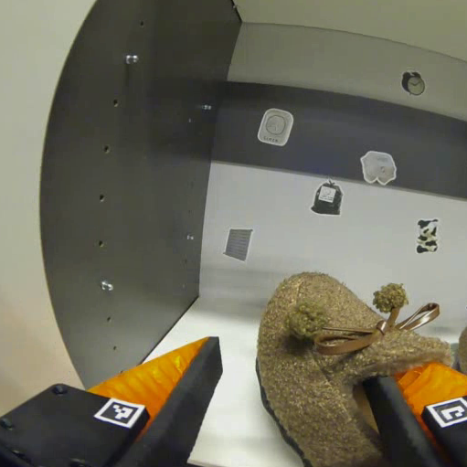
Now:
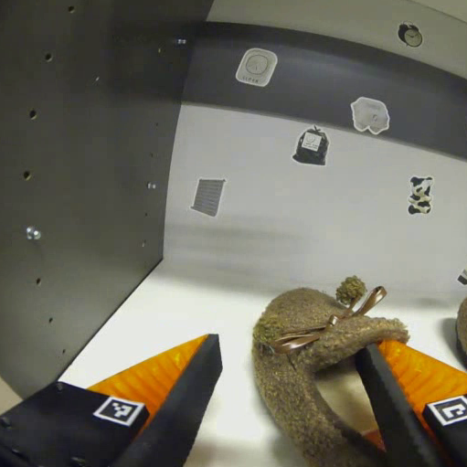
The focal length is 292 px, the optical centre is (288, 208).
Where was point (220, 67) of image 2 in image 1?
[243, 127]
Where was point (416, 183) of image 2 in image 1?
[423, 225]
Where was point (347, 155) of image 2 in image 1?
[359, 205]
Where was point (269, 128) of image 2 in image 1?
[288, 183]
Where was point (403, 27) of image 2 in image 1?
[406, 76]
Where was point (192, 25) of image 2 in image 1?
[214, 87]
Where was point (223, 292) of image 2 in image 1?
[251, 324]
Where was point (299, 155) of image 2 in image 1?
[316, 207]
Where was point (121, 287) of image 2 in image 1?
[164, 321]
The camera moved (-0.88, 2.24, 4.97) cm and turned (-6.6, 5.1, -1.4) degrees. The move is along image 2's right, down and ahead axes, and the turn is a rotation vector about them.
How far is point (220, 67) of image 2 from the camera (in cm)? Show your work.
In image 1: (243, 127)
Lens distortion: too large to triangulate
Estimated depth ≈ 30.2 cm
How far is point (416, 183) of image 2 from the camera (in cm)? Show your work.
In image 1: (423, 225)
Lens distortion: too large to triangulate
Estimated depth ≈ 35.3 cm
